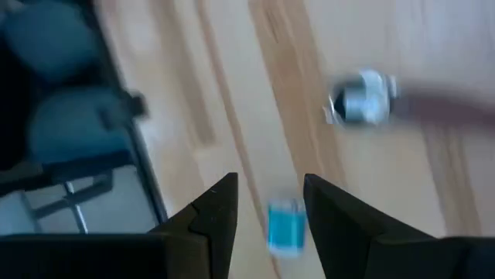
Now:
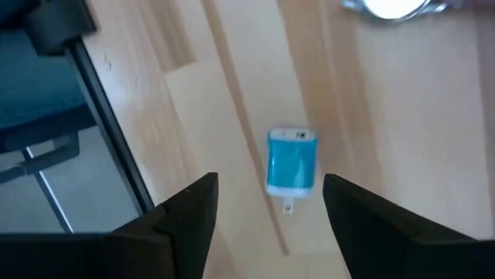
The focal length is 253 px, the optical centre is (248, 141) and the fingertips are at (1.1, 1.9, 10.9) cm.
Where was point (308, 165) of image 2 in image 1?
[300, 230]
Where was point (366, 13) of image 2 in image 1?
[339, 123]
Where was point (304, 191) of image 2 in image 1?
[297, 249]
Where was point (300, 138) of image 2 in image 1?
[293, 211]
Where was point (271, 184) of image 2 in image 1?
[271, 243]
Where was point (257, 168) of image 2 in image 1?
[264, 232]
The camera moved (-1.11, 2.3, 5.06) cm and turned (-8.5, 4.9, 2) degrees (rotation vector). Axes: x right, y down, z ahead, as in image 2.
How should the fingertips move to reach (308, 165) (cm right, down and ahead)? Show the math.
Same point in image 1: (300, 230)
Lens distortion: small
With the camera's turn undone = (300, 230) rotated by (8.5, -4.9, -2) degrees = (278, 187)
Shift in x = 278 - 308 = -30 px
Pixels from centre = 278 - 248 = 30 px
Depth = (focal length * move right - pixels from centre * move ahead) / shift = (253 * (-1.11) - 30 * 5.06) / (-30) = (-280.83 - 151.8) / (-30) = -432.63 / (-30) = 14.4 cm
Right of the camera = (x - centre x) * depth / focal length = (308 - 248) * 14.4 / 253 = 3.4 cm
Down from the camera = (y - centre y) * depth / focal length = (165 - 141) * 14.4 / 253 = 1.4 cm
Offset = (right, down, depth) - fingertips = (3.4, 1.4, 14.4) - (1.1, 1.9, 10.9) = (2.3, -0.5, 3.5) cm
Between the fingers? no
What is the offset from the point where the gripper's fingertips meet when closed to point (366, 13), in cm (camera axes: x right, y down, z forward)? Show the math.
Same point in image 1: (339, 123)
Lens distortion: small
With the camera's turn undone = (339, 123) rotated by (8.5, -4.9, -2) degrees = (316, 83)
Shift in y = 83 - 13 = 70 px
Pixels from centre = 83 - 141 = -58 px
Depth = (focal length * move down - pixels from centre * move ahead) / shift = (253 * 2.3 - (-58) * 5.06) / 70 = (581.9 - (-293.48)) / 70 = 875.38 / 70 = 12.5 cm
Right of the camera = (x - centre x) * depth / focal length = (366 - 248) * 12.5 / 253 = 5.8 cm
Down from the camera = (y - centre y) * depth / focal length = (13 - 141) * 12.5 / 253 = -6.3 cm
Offset = (right, down, depth) - fingertips = (5.8, -6.3, 12.5) - (1.1, 1.9, 10.9) = (4.7, -8.2, 1.6) cm
Between the fingers? no
